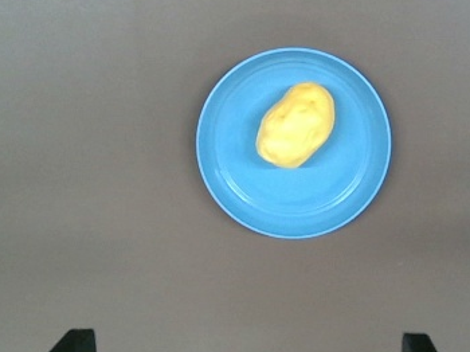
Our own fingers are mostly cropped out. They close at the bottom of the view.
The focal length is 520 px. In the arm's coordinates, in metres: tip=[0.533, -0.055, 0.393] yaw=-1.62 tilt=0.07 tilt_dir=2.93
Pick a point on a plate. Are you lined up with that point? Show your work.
Plate: at (245, 179)
Spot straight below the gripper: (277, 147)
Error right in the picture ≈ -0.037 m
Error up in the picture ≈ -0.042 m
Picture right, in the arm's axes = (cos(yaw), sin(yaw)) = (cos(-1.62), sin(-1.62)) = (-0.049, -0.999)
Picture up, in the arm's axes = (-sin(yaw), cos(yaw)) = (0.999, -0.049)
Move = error right * picture right + error up * picture up = -0.037 * (-0.049, -0.999) + (-0.042) * (0.999, -0.049) = (-0.040, 0.039) m
Goal = tip + move = (0.533, -0.055) + (-0.040, 0.039) = (0.493, -0.016) m
Length of the move = sqrt((-0.040)^2 + 0.039^2) = 0.056 m
Lined up (within 0.02 m)? 0.056 >= 0.02, so no
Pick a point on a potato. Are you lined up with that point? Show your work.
Potato: at (297, 124)
Spot straight below the gripper: (277, 147)
Error right in the picture ≈ 0.019 m
Error up in the picture ≈ 0.023 m
Picture right, in the arm's axes = (cos(yaw), sin(yaw)) = (cos(-1.62), sin(-1.62)) = (-0.049, -0.999)
Picture up, in the arm's axes = (-sin(yaw), cos(yaw)) = (0.999, -0.049)
Move = error right * picture right + error up * picture up = 0.019 * (-0.049, -0.999) + 0.023 * (0.999, -0.049) = (0.022, -0.020) m
Goal = tip + move = (0.533, -0.055) + (0.022, -0.020) = (0.555, -0.075) m
Length of the move = sqrt(0.022^2 + (-0.020)^2) = 0.030 m
Lined up (within 0.02 m)? 0.030 >= 0.02, so no
